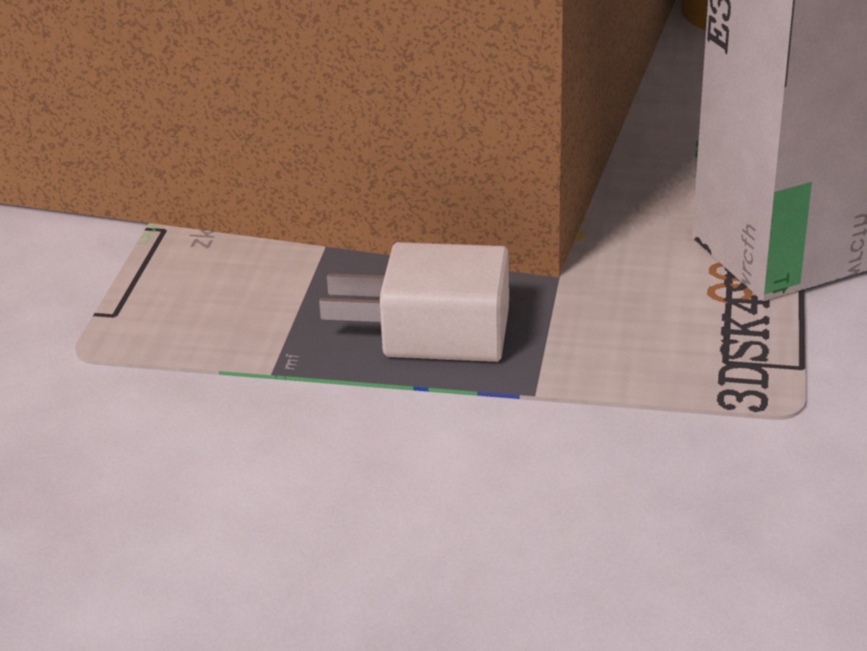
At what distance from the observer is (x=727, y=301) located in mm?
487

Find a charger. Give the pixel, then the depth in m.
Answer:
(431, 301), 0.454 m

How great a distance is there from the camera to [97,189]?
532mm

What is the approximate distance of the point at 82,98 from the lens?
1.686 feet

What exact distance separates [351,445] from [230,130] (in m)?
0.119

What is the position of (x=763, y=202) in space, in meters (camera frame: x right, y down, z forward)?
(0.094, -0.035, 0.471)

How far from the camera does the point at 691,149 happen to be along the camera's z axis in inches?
22.15

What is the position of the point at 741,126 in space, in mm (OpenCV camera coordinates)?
(88, -56, 471)

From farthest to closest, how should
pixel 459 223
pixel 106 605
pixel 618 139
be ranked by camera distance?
1. pixel 618 139
2. pixel 459 223
3. pixel 106 605

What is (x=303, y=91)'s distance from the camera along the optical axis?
489 millimetres

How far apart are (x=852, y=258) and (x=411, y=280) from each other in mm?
134

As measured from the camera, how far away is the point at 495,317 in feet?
1.490

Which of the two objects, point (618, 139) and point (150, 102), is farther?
point (618, 139)

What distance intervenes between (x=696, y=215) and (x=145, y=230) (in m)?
0.174

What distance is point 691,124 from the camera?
578mm

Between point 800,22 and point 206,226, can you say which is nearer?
point 800,22

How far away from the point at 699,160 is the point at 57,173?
204mm

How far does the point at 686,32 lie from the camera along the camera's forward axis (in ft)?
2.096
